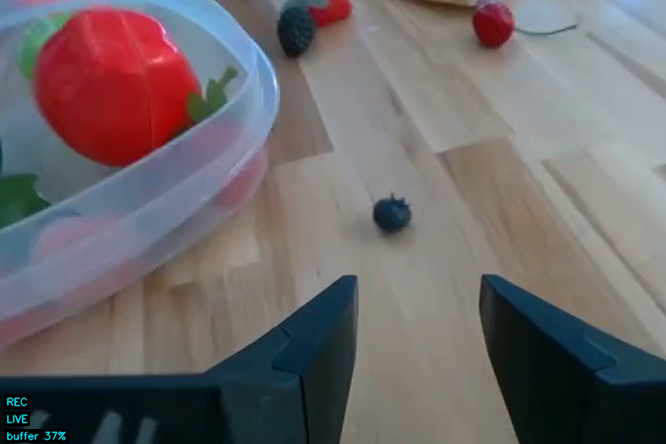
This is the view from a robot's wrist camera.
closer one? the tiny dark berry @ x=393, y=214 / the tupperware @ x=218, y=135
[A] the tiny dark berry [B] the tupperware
B
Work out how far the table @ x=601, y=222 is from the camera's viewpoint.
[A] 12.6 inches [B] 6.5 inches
B
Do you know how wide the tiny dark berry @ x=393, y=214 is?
0.6 inches
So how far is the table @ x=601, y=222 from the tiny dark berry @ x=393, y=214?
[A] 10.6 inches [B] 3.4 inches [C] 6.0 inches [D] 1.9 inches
B
